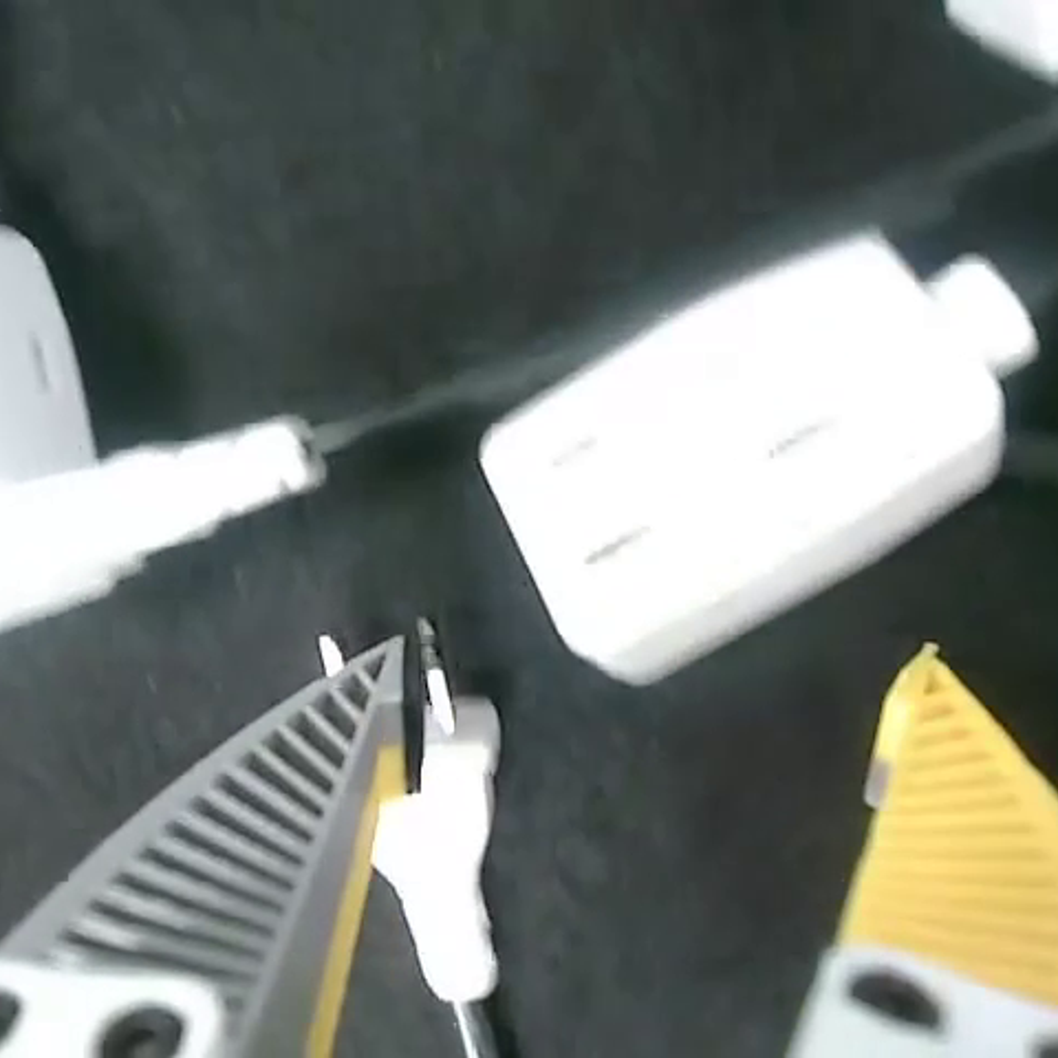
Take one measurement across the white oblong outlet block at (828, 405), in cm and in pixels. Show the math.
True size ~ 5.5 cm
Opposite edges: (529, 572), (998, 312)
Size in the image = sqrt((998 - 529)**2 + (572 - 312)**2) = 536 px
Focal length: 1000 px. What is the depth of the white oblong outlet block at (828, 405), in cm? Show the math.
Distance from the camera = focal length * true size / size in the image = 1000 * 5.5 / 536 = 10.3 cm
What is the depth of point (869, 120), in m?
0.117
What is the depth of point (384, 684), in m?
0.116
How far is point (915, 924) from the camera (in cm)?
8.0
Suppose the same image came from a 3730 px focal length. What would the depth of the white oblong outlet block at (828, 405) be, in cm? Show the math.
Distance from the camera = focal length * true size / size in the image = 3730 * 5.5 / 536 = 38.3 cm
